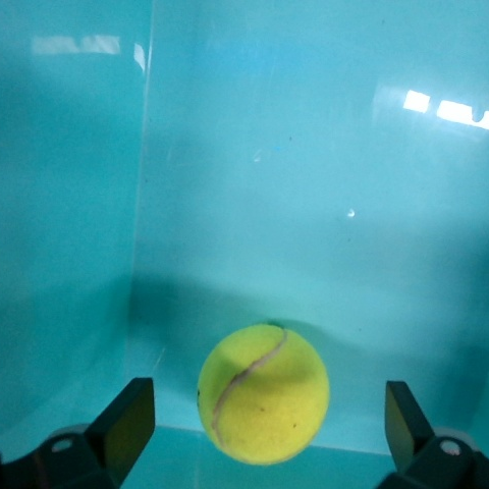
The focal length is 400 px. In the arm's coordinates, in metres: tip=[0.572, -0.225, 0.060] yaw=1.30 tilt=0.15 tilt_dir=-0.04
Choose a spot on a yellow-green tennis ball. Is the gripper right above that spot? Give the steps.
Yellow-green tennis ball: at (263, 392)
Going straight down, the gripper lands at: (273, 381)
Offset right in the image ≈ -0.004 m
Offset up in the image ≈ -0.003 m
Image right, in the arm's axes = (cos(yaw), sin(yaw)) = (cos(1.30), sin(1.30)) = (0.267, 0.964)
Image up, in the arm's axes = (-sin(yaw), cos(yaw)) = (-0.964, 0.267)
Move = offset right × image right + offset up × image up = -0.004 × (0.267, 0.964) + (-0.003) × (-0.964, 0.267) = (0.002, -0.005) m
Goal = tip + move = (0.572, -0.225) + (0.002, -0.005) = (0.574, -0.230) m
Length of the move = √(0.002² + (-0.005)²) = 0.005 m
Lined up (within 0.02 m)? 0.005 < 0.02, so yes
